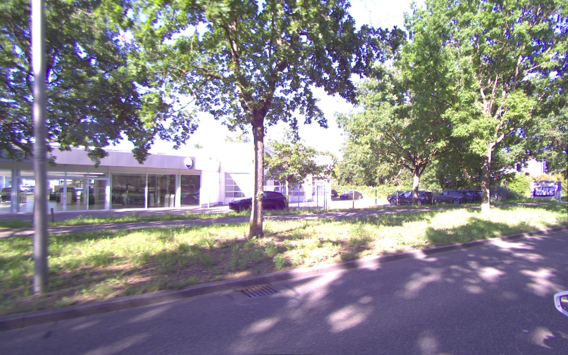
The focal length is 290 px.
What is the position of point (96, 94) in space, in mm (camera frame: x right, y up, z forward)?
(-6397, 2767, 9818)

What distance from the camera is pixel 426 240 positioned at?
24.8 feet

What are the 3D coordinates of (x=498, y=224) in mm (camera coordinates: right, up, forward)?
(7131, -1450, 9806)

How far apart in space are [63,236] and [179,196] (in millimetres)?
19611

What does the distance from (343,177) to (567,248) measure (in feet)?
177

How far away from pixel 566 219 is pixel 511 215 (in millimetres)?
2145

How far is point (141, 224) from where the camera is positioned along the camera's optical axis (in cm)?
989

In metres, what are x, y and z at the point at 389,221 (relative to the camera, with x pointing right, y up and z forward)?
(3.87, -1.49, 10.88)

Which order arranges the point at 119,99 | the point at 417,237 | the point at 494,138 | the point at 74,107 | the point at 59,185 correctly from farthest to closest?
the point at 59,185
the point at 494,138
the point at 119,99
the point at 74,107
the point at 417,237

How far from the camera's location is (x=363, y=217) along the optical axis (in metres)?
11.7

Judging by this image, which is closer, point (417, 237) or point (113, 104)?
point (417, 237)

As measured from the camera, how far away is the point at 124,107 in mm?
10958

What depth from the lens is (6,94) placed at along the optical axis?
1040 centimetres

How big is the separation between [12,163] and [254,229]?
72.7 feet

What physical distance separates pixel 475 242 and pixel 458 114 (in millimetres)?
5116

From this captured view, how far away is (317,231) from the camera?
28.0ft

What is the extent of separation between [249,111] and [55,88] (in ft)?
25.9

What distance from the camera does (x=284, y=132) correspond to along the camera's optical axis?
1738 cm

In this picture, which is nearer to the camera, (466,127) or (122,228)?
(122,228)

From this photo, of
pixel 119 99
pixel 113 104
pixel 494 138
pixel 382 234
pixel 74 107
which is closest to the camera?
pixel 382 234

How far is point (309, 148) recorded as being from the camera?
708 inches

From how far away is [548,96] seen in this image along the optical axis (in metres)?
12.3
